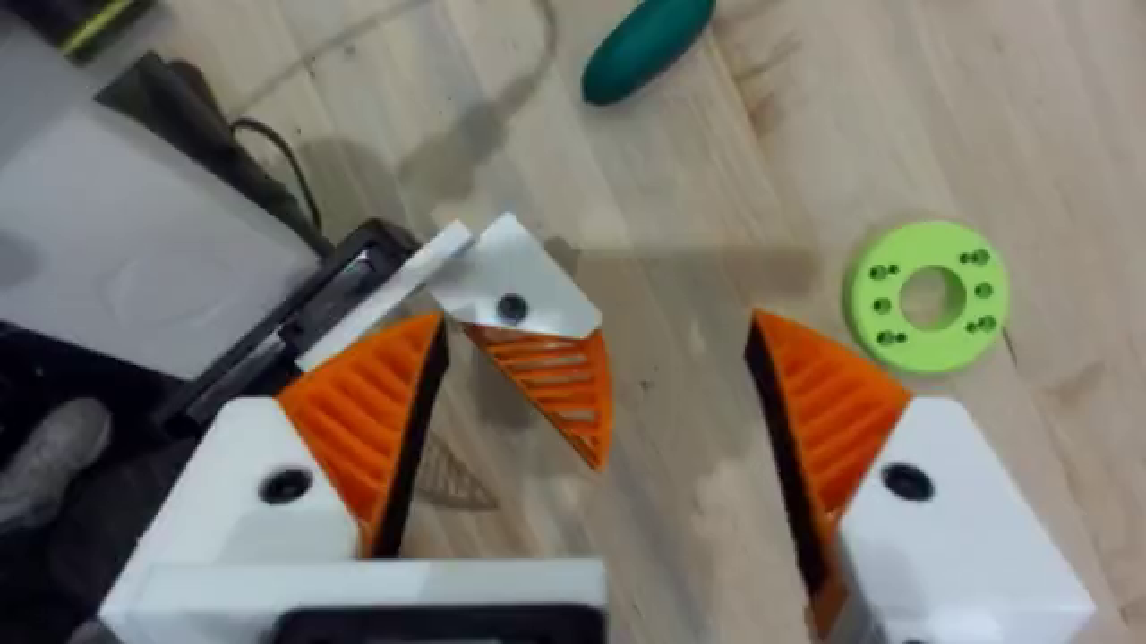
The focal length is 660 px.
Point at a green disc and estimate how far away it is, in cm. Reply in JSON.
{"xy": [944, 247], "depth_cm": 37.6}
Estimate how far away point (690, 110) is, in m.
0.389
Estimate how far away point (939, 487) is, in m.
0.113
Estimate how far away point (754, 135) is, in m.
0.389
